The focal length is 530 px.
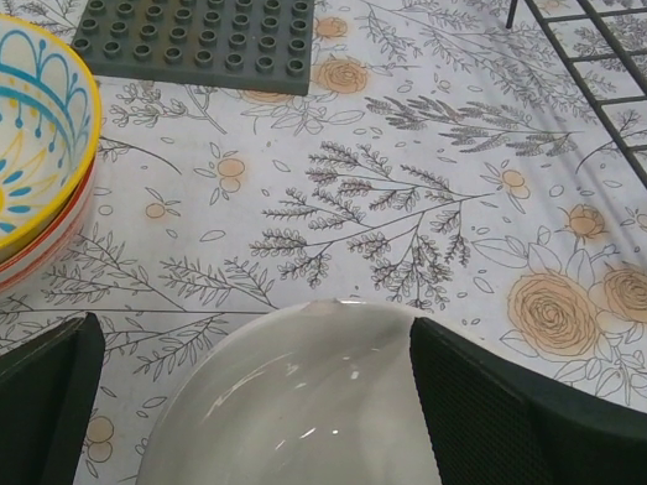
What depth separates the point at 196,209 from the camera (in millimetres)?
238

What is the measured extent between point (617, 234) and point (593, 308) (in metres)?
0.045

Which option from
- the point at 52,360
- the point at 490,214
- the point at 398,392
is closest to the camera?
the point at 52,360

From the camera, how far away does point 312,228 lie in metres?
0.242

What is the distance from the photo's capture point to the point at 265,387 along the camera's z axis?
0.567 feet

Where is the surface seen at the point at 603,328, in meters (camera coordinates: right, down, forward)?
(0.117, 0.037, 0.239)

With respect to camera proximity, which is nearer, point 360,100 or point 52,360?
point 52,360

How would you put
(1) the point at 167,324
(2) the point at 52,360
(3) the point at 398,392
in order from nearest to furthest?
1. (2) the point at 52,360
2. (3) the point at 398,392
3. (1) the point at 167,324

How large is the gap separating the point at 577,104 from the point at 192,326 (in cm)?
24.1

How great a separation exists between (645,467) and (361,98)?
249 millimetres

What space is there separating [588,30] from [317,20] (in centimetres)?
16.6

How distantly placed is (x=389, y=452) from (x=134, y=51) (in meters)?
0.224

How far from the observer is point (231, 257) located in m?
0.229

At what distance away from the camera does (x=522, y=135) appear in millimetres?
292

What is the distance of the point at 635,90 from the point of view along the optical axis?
1.057ft

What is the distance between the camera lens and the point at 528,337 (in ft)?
0.759

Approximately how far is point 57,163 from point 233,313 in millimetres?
91

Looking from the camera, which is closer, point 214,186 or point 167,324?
point 167,324

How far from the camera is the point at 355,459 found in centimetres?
18.3

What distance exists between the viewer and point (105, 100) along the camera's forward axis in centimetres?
26.4

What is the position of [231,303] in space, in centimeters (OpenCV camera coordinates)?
(-3.9, 2.5, 21.8)

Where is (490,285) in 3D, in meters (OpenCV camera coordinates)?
(0.072, 0.019, 0.242)

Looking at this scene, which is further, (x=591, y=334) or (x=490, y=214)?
(x=490, y=214)
